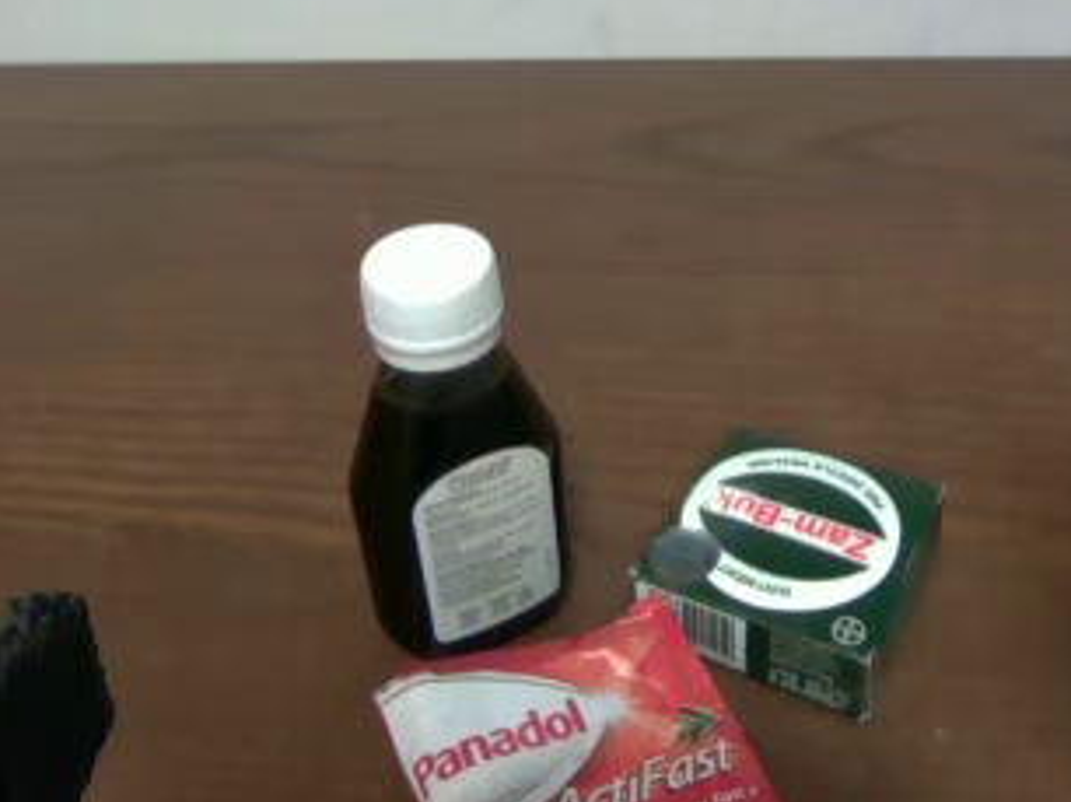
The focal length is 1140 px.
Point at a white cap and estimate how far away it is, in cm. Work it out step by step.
Position in the image: (432, 288)
Edge pixels: (432, 225), (432, 369)
Size in pixels = 369 − 225 = 144 px
True size ≈ 3.3 cm
Distance = focal length × true size / size in pixels = 1140 × 3.3 / 144 = 26.1 cm
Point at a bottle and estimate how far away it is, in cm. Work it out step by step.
Position in the image: (460, 464)
Edge pixels: (358, 445), (558, 433)
Size in pixels = √((558 − 358)² + (445 − 433)²) = 200 px
True size ≈ 4.8 cm
Distance = focal length × true size / size in pixels = 1140 × 4.8 / 200 = 27.4 cm
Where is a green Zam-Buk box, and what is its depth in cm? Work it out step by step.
Position in the image: (789, 558)
Edge pixels: (678, 515), (913, 607)
Size in pixels = √((913 − 678)² + (607 − 515)²) = 252 px
True size ≈ 6.2 cm
Distance = focal length × true size / size in pixels = 1140 × 6.2 / 252 = 28.0 cm
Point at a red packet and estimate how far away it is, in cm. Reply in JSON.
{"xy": [579, 761], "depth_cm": 22.7}
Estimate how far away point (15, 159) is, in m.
0.545
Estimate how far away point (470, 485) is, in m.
0.261
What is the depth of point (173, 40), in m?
0.631
